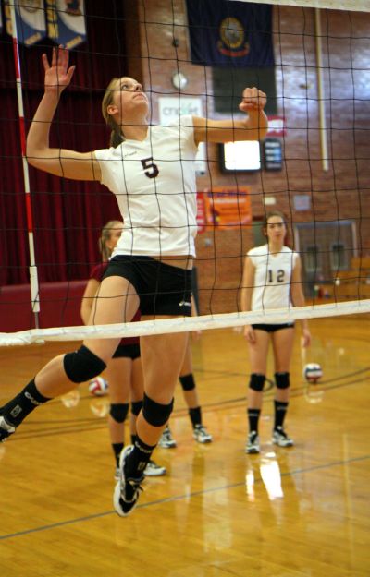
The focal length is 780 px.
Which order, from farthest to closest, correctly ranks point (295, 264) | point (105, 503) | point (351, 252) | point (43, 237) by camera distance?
point (351, 252)
point (43, 237)
point (295, 264)
point (105, 503)

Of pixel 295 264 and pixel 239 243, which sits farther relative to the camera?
pixel 239 243

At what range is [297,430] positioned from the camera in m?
6.13

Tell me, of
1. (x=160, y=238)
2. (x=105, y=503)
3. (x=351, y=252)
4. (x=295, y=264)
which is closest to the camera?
(x=160, y=238)

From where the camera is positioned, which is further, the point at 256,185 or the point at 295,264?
the point at 256,185

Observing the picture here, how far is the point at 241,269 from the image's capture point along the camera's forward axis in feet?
49.1

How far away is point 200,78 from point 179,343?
42.1ft

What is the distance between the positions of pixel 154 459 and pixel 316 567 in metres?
2.33

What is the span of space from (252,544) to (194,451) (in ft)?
6.81

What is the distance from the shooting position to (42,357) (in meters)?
11.5

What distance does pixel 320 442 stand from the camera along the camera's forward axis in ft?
18.6

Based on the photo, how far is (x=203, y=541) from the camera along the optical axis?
368 cm

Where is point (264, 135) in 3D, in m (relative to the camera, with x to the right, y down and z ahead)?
(0.35, -0.68, 3.42)

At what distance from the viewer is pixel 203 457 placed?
546 centimetres

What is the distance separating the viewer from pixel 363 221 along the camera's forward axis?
1744 cm

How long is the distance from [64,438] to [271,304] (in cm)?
205

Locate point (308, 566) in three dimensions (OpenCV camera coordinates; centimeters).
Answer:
(52, 118, 329)

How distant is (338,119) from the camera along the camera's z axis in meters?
17.3

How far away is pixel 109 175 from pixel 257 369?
252cm

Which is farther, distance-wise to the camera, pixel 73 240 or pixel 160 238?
pixel 73 240

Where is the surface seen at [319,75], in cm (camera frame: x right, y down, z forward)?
(288, -458, 1661)

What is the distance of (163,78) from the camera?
590 inches

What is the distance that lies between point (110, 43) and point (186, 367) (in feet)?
36.8
